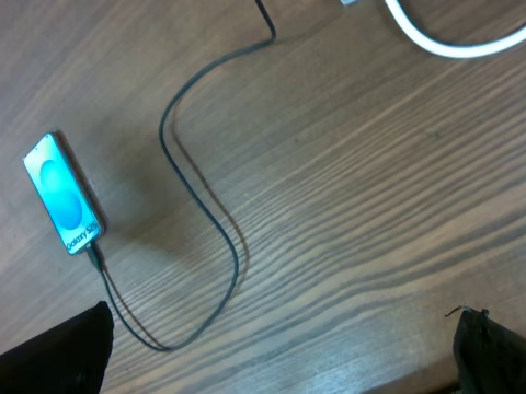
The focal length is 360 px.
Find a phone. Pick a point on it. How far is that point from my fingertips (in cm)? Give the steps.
Where the fingertips would meet: pixel (284, 326), depth ≈ 9.5 cm
Phone: pixel (75, 218), depth ≈ 42.7 cm
Forward = object depth - fingertip depth = 42.7 - 9.5 = 33.2 cm
Right of the fingertips ≈ -25.4 cm
Down from the fingertips ≈ -0.8 cm
Straight-line distance = √(forward² + right² + down²) = √(33.2² + (-25.4)² + (-0.8)²) = 41.8 cm
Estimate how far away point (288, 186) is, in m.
0.336
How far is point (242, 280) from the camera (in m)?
0.363
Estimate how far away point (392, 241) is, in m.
0.307
